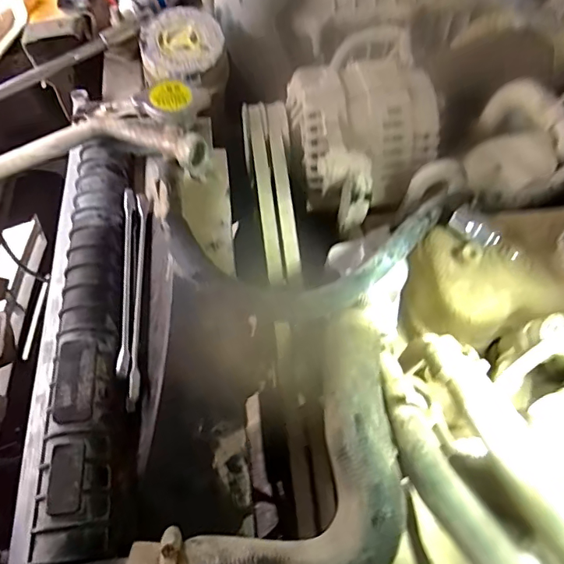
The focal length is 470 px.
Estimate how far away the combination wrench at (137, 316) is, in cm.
34.9
